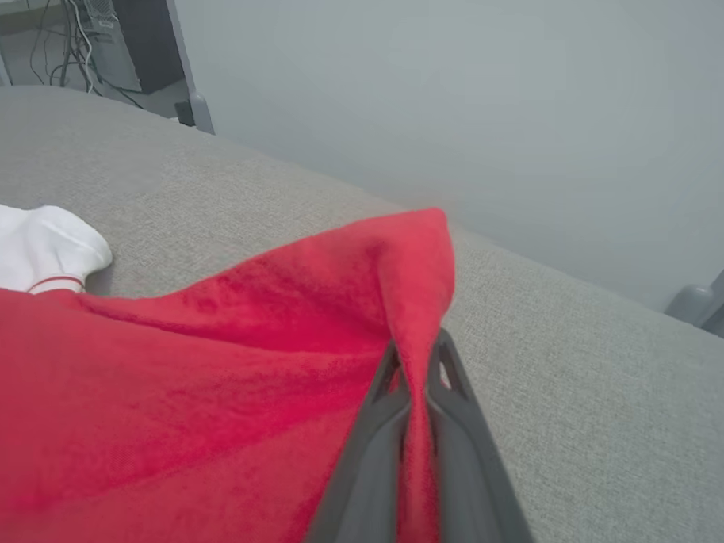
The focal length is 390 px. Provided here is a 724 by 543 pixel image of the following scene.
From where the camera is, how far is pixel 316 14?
61.8 cm

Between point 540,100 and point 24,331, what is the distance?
0.538m

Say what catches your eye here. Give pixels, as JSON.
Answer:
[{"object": "garment", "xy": [184, 369]}]

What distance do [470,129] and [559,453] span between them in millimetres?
490

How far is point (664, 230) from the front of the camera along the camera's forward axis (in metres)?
0.468

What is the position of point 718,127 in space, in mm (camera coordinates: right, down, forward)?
(386, -160, 386)

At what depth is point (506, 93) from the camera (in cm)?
50.8

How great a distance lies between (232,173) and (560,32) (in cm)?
39.2

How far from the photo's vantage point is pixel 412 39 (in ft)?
1.801

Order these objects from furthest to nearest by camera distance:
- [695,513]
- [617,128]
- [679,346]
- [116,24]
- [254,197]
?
[116,24] → [617,128] → [254,197] → [679,346] → [695,513]

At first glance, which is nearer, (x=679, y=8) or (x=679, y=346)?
(x=679, y=346)

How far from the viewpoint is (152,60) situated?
152.1cm

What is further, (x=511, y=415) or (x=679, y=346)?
(x=679, y=346)

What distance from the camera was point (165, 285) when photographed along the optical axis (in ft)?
0.813

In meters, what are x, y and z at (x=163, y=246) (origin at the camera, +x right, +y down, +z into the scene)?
(-0.129, -0.015, 0.277)

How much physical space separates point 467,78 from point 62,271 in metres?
0.498

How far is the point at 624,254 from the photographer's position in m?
0.515

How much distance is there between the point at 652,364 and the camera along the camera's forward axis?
0.729ft
